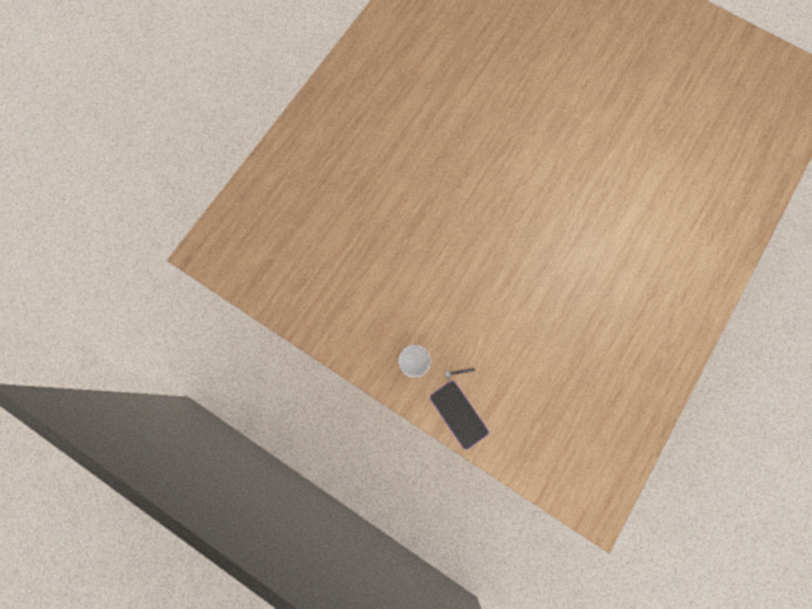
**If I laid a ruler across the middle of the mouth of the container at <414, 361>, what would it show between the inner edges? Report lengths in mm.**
66

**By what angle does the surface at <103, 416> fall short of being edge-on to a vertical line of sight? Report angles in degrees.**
0

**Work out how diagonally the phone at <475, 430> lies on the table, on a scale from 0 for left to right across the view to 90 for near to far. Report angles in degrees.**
56

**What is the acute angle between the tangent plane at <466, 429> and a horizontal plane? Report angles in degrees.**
0

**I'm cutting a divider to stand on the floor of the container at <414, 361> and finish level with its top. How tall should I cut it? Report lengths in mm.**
26

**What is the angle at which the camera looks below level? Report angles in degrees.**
78

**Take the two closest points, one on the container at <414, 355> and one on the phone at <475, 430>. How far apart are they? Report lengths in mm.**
45

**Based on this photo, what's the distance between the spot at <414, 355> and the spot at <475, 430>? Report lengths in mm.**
210

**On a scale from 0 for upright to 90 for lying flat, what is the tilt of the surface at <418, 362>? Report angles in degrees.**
90

